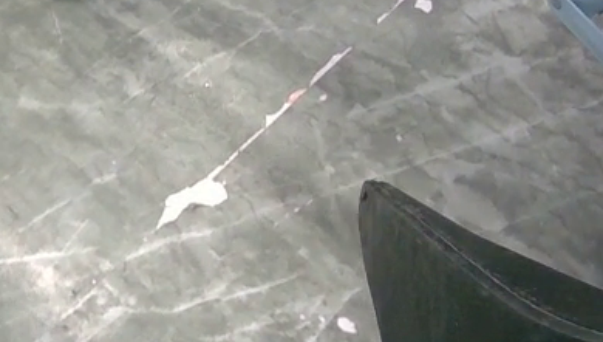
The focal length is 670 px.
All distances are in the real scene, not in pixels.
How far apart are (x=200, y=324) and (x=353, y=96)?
0.119 m

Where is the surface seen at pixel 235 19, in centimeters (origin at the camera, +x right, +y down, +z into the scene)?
(-3.1, -6.9, 30.2)

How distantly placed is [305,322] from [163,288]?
0.204 ft

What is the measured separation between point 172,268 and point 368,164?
0.096 metres

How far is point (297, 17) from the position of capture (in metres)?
0.303

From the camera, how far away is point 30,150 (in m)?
0.295

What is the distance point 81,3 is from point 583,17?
0.685ft

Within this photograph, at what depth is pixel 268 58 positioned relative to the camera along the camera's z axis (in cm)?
30.1

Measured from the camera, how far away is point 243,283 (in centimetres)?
29.4

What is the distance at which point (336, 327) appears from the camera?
0.294m

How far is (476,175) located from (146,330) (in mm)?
156

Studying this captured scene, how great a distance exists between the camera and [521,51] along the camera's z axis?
305 millimetres

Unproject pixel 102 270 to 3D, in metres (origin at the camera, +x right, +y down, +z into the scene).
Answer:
(-0.088, 0.044, 0.292)

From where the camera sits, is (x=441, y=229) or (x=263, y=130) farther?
(x=263, y=130)

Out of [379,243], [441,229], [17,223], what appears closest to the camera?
[441,229]

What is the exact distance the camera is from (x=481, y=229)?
0.981 ft

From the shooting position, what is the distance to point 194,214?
295 millimetres

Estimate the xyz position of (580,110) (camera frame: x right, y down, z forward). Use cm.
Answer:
(11.5, -2.6, 30.4)

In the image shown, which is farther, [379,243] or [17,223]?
[17,223]

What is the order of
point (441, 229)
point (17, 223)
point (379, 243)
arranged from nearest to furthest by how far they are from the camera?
point (441, 229)
point (379, 243)
point (17, 223)

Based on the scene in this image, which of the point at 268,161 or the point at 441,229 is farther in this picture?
the point at 268,161

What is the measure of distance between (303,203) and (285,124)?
0.116 feet

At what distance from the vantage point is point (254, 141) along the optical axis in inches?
11.75
